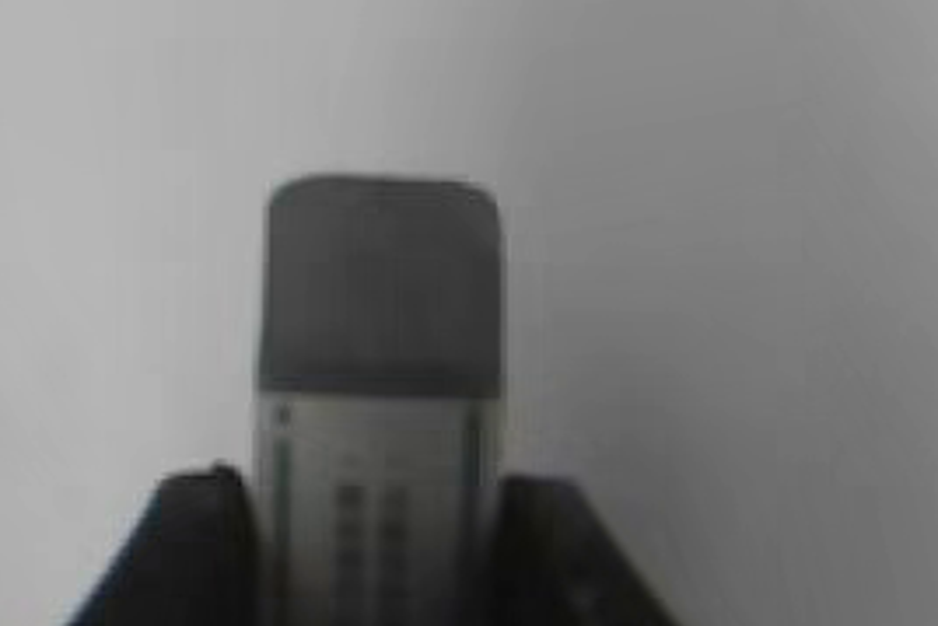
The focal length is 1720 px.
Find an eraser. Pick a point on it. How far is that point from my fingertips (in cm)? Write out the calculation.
Where the fingertips would meet: pixel (363, 592), depth ≈ 12.0 cm
Eraser: pixel (386, 414), depth ≈ 10.7 cm
Forward = object depth - fingertip depth = 10.7 - 12.0 = -1.3 cm
Right of the fingertips ≈ 0.1 cm
Down from the fingertips ≈ -1.5 cm
Total distance = √(forward² + right² + down²) = √((-1.3)² + 0.1² + (-1.5)²) = 2.0 cm
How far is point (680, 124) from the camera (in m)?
0.28
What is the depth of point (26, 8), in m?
0.28
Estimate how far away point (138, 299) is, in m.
0.28
